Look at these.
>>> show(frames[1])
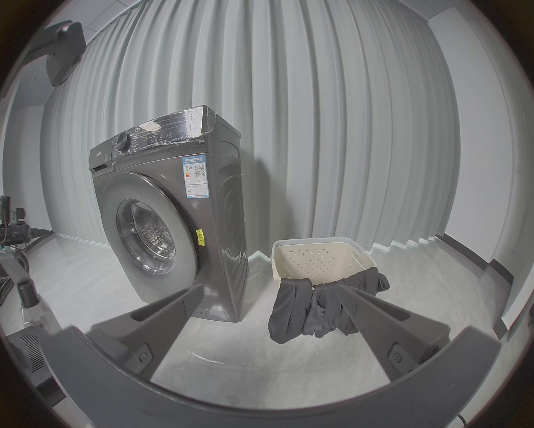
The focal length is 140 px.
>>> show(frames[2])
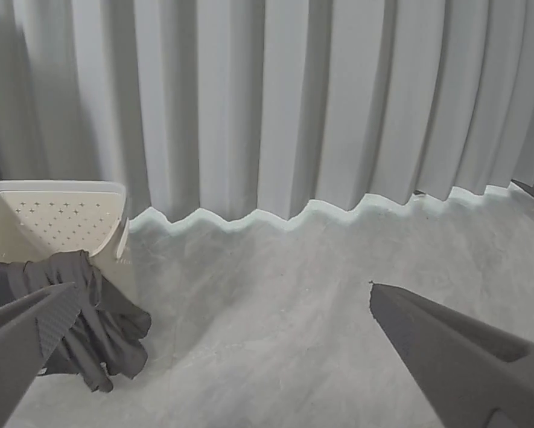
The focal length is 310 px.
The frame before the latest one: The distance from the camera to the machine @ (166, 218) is 36.3 centimetres.
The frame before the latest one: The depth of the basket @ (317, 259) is 67.4 centimetres.
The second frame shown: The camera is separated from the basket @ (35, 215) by 65.1 centimetres.
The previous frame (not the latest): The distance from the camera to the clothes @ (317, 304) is 40.0 centimetres.
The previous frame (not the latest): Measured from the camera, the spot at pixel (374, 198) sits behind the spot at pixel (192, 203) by 55.3 centimetres.
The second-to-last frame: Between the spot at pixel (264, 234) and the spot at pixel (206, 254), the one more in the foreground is the spot at pixel (206, 254).
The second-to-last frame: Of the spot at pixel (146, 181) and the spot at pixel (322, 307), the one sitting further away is the spot at pixel (322, 307).
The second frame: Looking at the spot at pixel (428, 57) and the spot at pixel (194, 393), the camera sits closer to the spot at pixel (194, 393).
